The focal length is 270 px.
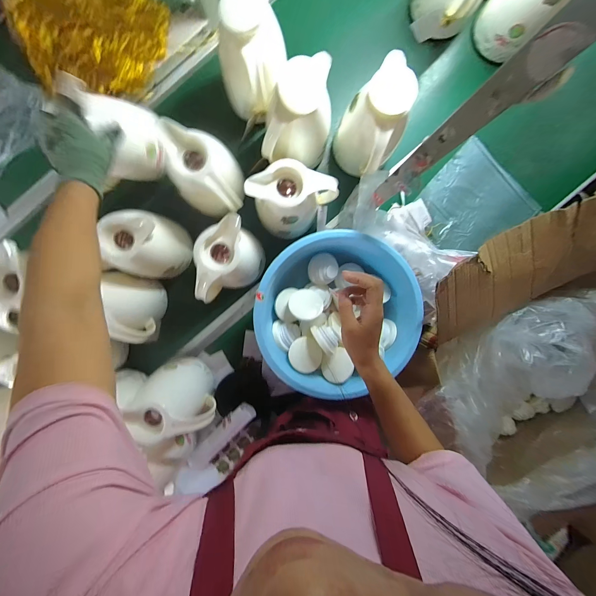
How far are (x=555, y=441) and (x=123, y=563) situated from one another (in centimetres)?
112.6

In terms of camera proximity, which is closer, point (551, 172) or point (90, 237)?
point (90, 237)

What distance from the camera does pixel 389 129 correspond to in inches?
19.89

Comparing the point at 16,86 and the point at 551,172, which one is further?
the point at 551,172

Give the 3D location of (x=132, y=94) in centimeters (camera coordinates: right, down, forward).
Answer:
(-38.2, -47.2, 61.7)

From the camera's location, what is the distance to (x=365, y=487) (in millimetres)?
266

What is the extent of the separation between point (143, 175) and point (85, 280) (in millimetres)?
363

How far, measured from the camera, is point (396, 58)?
488 mm

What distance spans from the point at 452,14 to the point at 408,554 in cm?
96.1

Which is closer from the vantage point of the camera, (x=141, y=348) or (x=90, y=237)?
(x=90, y=237)

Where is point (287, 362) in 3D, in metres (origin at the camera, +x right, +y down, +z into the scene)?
(-0.025, 0.151, 0.627)

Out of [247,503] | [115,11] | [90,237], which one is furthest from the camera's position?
[115,11]

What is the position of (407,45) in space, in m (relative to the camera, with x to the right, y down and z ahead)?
(0.285, -0.655, 0.692)

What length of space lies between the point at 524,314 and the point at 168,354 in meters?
0.932

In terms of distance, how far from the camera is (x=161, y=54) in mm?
610

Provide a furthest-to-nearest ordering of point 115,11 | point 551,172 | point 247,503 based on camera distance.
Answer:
point 551,172 > point 115,11 > point 247,503

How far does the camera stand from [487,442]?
64.3 cm

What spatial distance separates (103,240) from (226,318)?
0.319 metres

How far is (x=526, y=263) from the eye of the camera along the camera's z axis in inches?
23.46

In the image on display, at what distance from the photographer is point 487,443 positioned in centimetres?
64.3

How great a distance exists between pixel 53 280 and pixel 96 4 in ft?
2.298

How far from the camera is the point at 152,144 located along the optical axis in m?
0.546

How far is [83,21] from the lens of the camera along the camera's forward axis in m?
0.580
